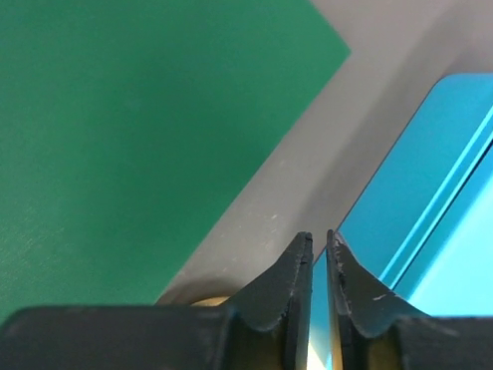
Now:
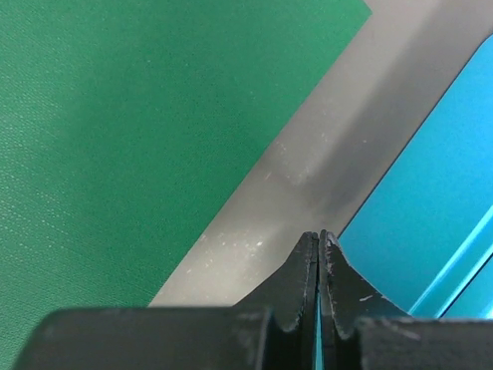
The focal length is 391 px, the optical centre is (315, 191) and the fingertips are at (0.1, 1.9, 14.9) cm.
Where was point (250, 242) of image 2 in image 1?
[272, 221]
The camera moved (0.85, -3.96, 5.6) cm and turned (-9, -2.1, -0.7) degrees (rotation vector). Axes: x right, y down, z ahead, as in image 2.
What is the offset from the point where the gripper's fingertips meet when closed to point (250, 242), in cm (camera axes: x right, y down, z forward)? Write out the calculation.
In image 1: (272, 221)
Lens distortion: small
Without the rotation = (272, 221) rotated by (9, 2.1, 0.7) degrees = (286, 159)
Disparity in y = 159 - 242 = -83 px
Pixels from centre = 159 - 191 = -32 px
Depth = (focal length · move down - pixels from centre · move ahead) / disparity = (391 · (-3.96) - (-32) · 5.6) / (-83) = (-1548.36 - (-179.2)) / (-83) = -1369.16 / (-83) = 16.5 cm
Right of the camera = (x - centre x) · depth / focal length = (250 - 315) · 16.5 / 391 = -2.7 cm
Down from the camera = (y - centre y) · depth / focal length = (242 - 191) · 16.5 / 391 = 2.2 cm
Offset = (right, down, depth) - fingertips = (-2.7, 2.2, 16.5) - (0.1, 1.9, 14.9) = (-2.8, 0.3, 1.6) cm
Would the fingertips close on that exact spot? maybe
